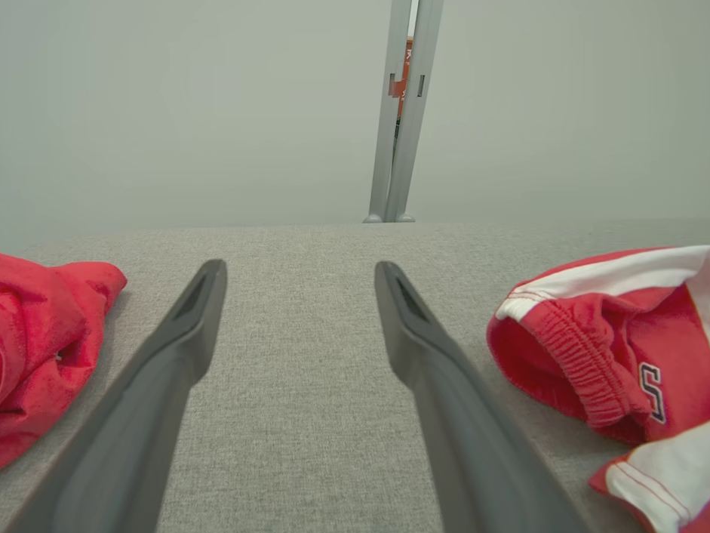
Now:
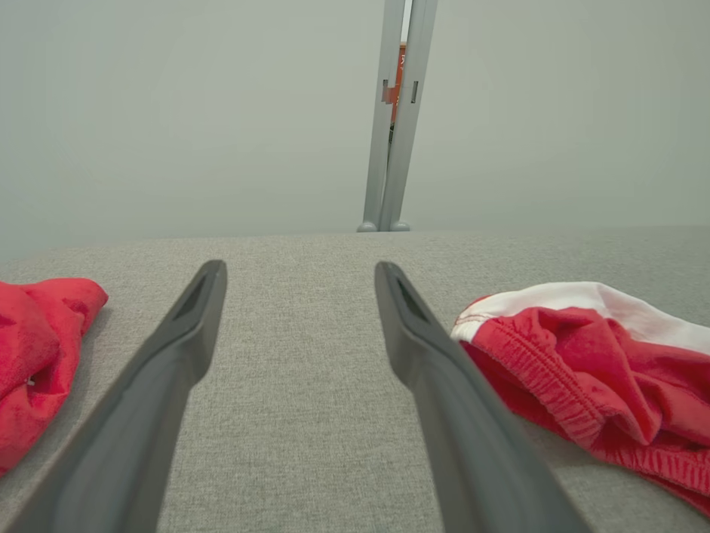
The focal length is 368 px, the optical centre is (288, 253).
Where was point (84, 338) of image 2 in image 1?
[107, 318]
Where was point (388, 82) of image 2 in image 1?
[395, 76]
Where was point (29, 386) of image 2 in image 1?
[58, 360]
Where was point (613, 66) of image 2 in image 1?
[617, 60]
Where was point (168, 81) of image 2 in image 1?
[178, 75]
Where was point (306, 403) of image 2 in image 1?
[318, 378]
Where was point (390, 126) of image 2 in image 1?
[396, 120]
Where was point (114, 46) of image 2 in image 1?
[125, 40]
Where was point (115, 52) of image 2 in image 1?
[126, 46]
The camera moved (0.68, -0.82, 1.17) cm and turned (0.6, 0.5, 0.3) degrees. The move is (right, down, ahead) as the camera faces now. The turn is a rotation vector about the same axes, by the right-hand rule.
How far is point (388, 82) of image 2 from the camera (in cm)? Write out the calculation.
Same point in image 1: (395, 76)
Lens distortion: small
Without the rotation = (395, 76) rotated by (-0.6, -0.5, -0.3) degrees = (390, 81)
Parallax in x = 390 - 388 = 2 px, too small to triangulate
Estimated depth ≈ 60.8 cm
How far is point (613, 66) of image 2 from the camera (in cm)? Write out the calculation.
Same point in image 1: (617, 60)
Lens distortion: too large to triangulate
Estimated depth ≈ 60.3 cm
